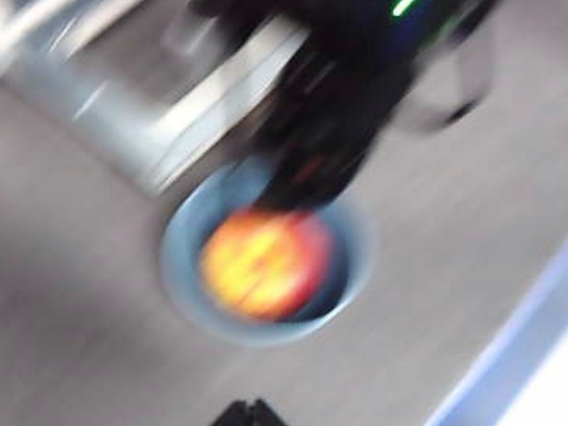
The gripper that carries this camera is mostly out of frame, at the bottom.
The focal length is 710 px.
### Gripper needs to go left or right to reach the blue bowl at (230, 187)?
left

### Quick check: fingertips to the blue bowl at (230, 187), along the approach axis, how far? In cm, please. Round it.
34

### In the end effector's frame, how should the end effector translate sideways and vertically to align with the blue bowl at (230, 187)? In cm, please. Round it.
left: 1; down: 4

